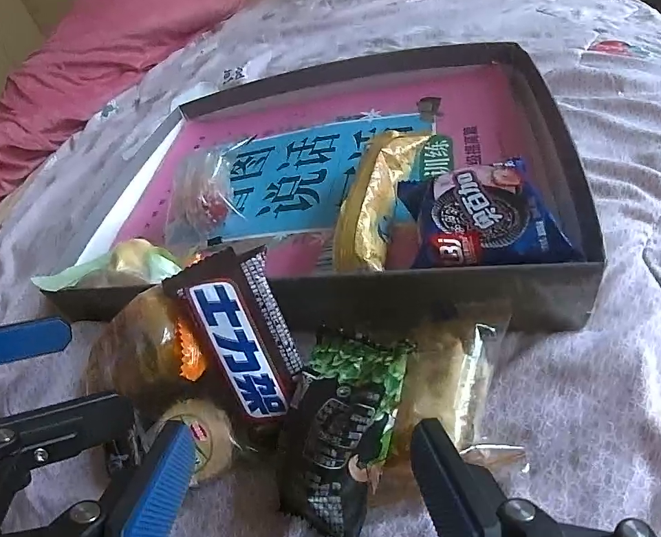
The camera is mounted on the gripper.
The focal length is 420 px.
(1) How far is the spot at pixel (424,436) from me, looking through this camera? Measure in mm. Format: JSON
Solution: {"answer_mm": 102}
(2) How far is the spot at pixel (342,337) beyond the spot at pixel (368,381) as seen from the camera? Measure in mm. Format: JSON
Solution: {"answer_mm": 23}
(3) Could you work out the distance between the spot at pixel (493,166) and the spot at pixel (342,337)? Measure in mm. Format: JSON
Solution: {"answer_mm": 101}
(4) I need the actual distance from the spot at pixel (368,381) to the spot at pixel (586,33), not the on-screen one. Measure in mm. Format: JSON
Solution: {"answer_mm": 468}
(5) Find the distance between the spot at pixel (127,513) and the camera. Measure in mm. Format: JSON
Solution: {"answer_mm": 68}
